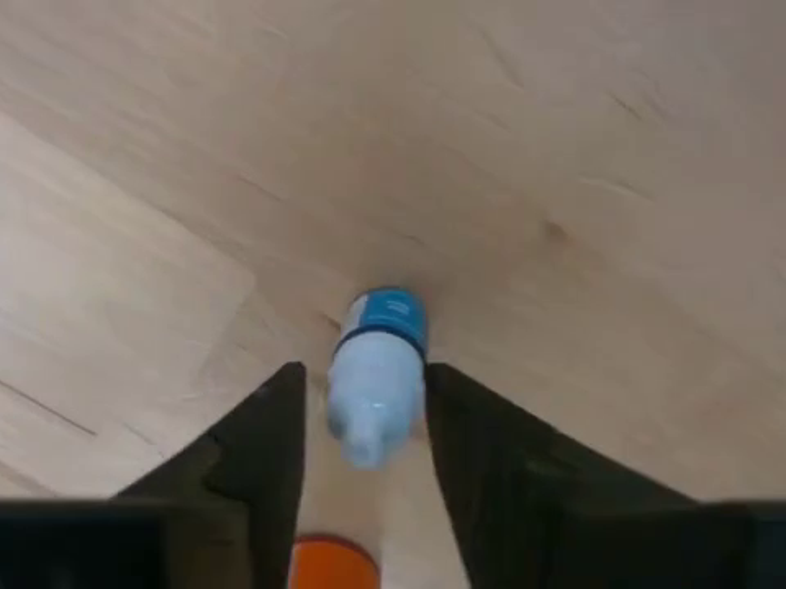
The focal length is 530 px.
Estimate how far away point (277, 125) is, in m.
0.11
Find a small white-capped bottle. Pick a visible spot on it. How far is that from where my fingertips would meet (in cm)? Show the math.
Where the fingertips would meet: pixel (377, 384), depth ≈ 10.9 cm
Small white-capped bottle: pixel (377, 375), depth ≈ 9.6 cm
Ahead = object depth − fingertip depth = 9.6 − 10.9 = -1.3 cm
Right of the fingertips ≈ -0.1 cm
Down from the fingertips ≈ -0.4 cm
Total distance = √(ahead² + right² + down²) = √((-1.3)² + (-0.1)² + (-0.4)²) = 1.4 cm
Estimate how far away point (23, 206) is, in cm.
12.4
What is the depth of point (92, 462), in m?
0.15
